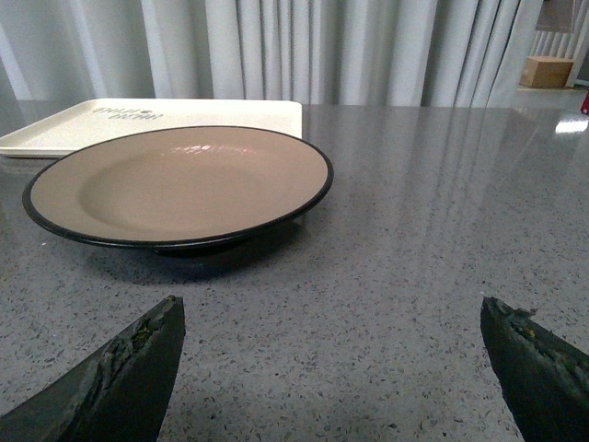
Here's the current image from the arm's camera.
What's the horizontal offset of the tan plate at 170,189 from the tool tip in this view (centimetres)? -> Roughly 11.7 cm to the left for the tan plate at 170,189.
how far forward along the gripper's pointing direction is the tan plate at 170,189 relative to the finger tips
Give it in centimetres. -> 21.5 cm or so.
